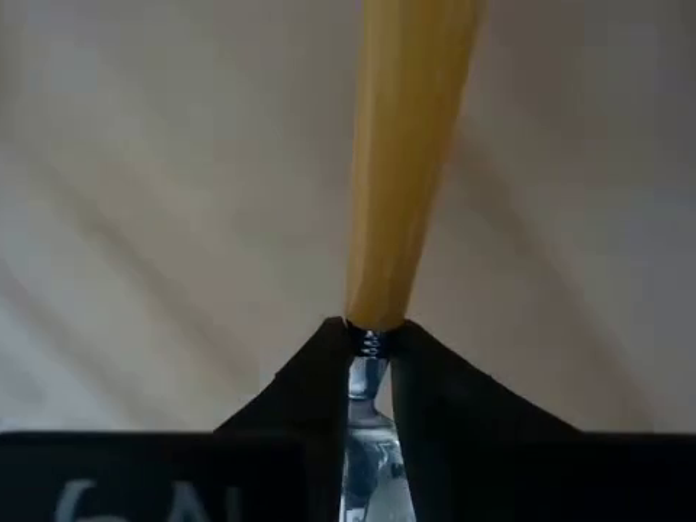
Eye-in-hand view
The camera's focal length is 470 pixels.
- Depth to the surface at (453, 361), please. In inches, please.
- Depth: 3.2 inches.
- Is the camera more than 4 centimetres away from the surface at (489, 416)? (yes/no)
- yes
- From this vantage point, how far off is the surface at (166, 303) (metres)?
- 0.195 metres, roughly.
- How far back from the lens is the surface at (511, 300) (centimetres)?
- The surface at (511, 300) sits about 15.0 centimetres away.
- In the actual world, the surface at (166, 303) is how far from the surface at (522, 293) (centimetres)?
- About 14.0 centimetres apart.
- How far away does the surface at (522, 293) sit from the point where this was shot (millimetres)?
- Estimated at 148 millimetres.
